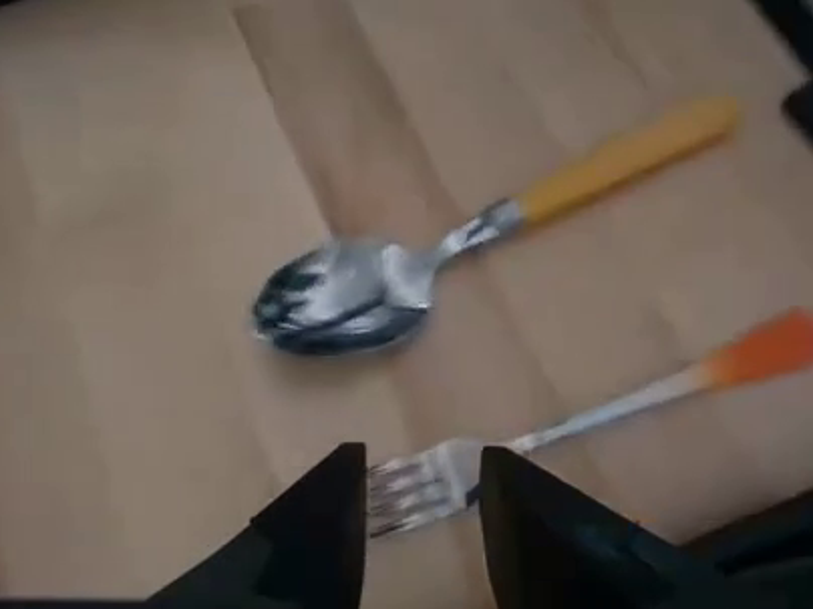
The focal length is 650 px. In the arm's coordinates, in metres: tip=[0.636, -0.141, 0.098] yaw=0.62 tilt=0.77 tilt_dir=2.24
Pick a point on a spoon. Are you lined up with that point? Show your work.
Spoon: pixel (345, 300)
Where the gripper would land if it went straight down: (426, 558)
Offset right in the image ≈ -0.024 m
Offset up in the image ≈ 0.072 m
Image right, in the arm's axes = (cos(yaw), sin(yaw)) = (cos(0.62), sin(0.62)) = (0.814, 0.581)
Image up, in the arm's axes = (-sin(yaw), cos(yaw)) = (-0.581, 0.814)
Move = offset right · image right + offset up · image up = -0.024 · (0.814, 0.581) + 0.072 · (-0.581, 0.814) = (-0.061, 0.045) m
Goal = tip + move = (0.636, -0.141) + (-0.061, 0.045) = (0.575, -0.096) m
Length of the move = √((-0.061)² + 0.045²) = 0.076 m
Lined up (within 0.02 m)? 0.076 ≥ 0.02, so no
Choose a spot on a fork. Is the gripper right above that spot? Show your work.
Fork: pixel (421, 489)
Where the gripper would land if it went straight down: (426, 558)
Offset right in the image ≈ -0.001 m
Offset up in the image ≈ 0.021 m
Image right, in the arm's axes = (cos(yaw), sin(yaw)) = (cos(0.62), sin(0.62)) = (0.814, 0.581)
Image up, in the arm's axes = (-sin(yaw), cos(yaw)) = (-0.581, 0.814)
Move = offset right · image right + offset up · image up = -0.001 · (0.814, 0.581) + 0.021 · (-0.581, 0.814) = (-0.013, 0.017) m
Goal = tip + move = (0.636, -0.141) + (-0.013, 0.017) = (0.623, -0.124) m
Length of the move = √((-0.013)² + 0.017²) = 0.021 m
Lined up (within 0.02 m)? 0.021 ≥ 0.02, so no
